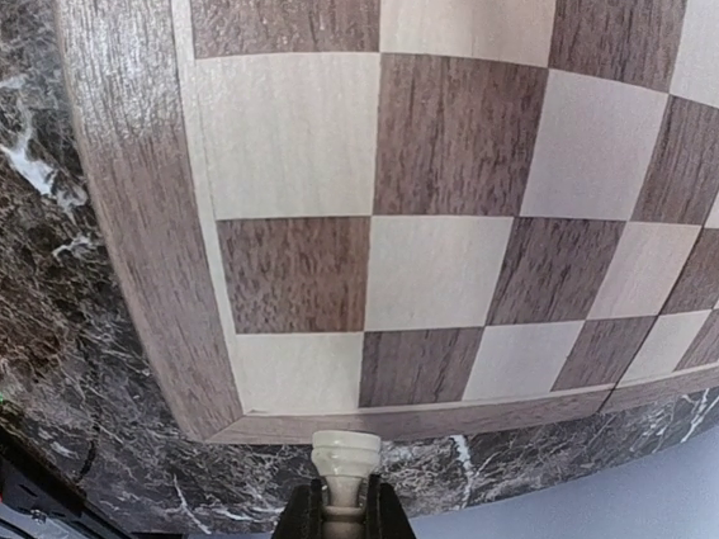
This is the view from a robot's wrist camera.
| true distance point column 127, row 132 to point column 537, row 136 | 7.4 cm |
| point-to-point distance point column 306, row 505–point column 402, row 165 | 6.7 cm |
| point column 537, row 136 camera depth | 7.4 cm |
